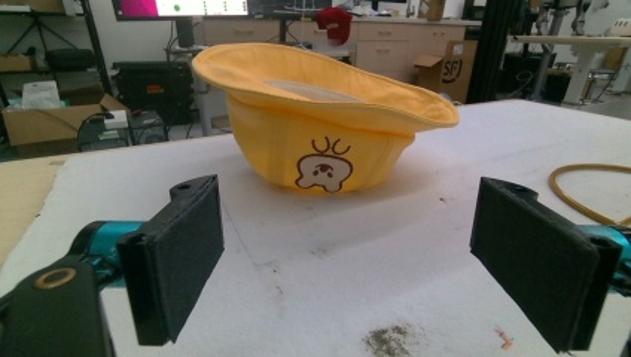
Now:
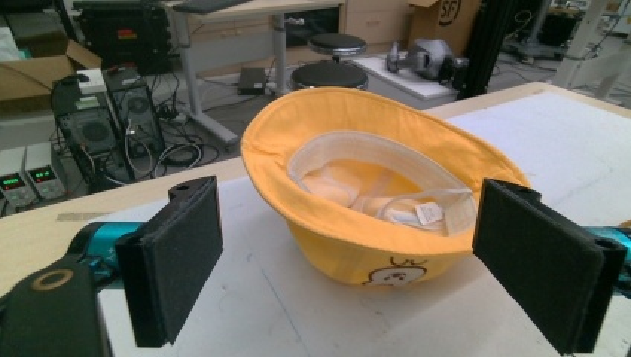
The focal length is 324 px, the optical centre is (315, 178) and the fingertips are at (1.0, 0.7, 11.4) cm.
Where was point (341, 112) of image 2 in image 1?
[297, 67]
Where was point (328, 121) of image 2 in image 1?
[283, 72]
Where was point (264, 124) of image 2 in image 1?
[220, 53]
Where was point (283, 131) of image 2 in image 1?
[239, 67]
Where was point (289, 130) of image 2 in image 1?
[245, 68]
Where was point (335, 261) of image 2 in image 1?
[265, 150]
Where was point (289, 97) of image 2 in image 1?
[247, 45]
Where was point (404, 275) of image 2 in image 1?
[331, 171]
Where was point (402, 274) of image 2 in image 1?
[329, 168]
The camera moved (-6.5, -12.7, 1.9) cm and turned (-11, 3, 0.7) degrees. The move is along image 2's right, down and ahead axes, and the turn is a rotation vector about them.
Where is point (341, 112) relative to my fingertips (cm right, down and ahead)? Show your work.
Match in image 1: (297, 67)
Lens distortion: small
Corrected for the turn = (297, 67) rotated by (11, -3, -0.7) degrees = (276, -9)
Shift in y = -9 − 112 = -121 px
Pixels from centre = -9 − 178 = -187 px
Depth = (focal length × move down − pixels from centre × move ahead) ÷ shift = (324 × (-12.7) − (-187) × 1.9) ÷ (-121) = (-4114.8 − (-355.3)) ÷ (-121) = -3759.5 ÷ (-121) = 31.1 cm
Right of the camera = (x − centre x) × depth ÷ focal length = (341 − 315) × 31.1 ÷ 324 = 2.5 cm
Down from the camera = (y − centre y) × depth ÷ focal length = (112 − 178) × 31.1 ÷ 324 = -6.3 cm
From the fingertips = (right, down, depth) − fingertips = (2.5, -6.3, 31.1) − (1.0, 0.7, 11.4) = (1.5, -7.0, 19.7) cm
Between the fingers? no
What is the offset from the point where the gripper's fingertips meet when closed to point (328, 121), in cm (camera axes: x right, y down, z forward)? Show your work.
Match in image 1: (283, 72)
Lens distortion: small
Corrected for the turn = (283, 72) rotated by (11, -3, -0.7) degrees = (260, -3)
Shift in y = -3 − 121 = -124 px
Pixels from centre = -3 − 178 = -181 px
Depth = (focal length × move down − pixels from centre × move ahead) ÷ shift = (324 × (-12.7) − (-181) × 1.9) ÷ (-124) = (-4114.8 − (-343.9)) ÷ (-124) = -3770.9 ÷ (-124) = 30.4 cm
Right of the camera = (x − centre x) × depth ÷ focal length = (328 − 315) × 30.4 ÷ 324 = 1.2 cm
Down from the camera = (y − centre y) × depth ÷ focal length = (121 − 178) × 30.4 ÷ 324 = -5.3 cm
From the fingertips = (right, down, depth) − fingertips = (1.2, -5.3, 30.4) − (1.0, 0.7, 11.4) = (0.2, -6.0, 19.0) cm
Between the fingers? no
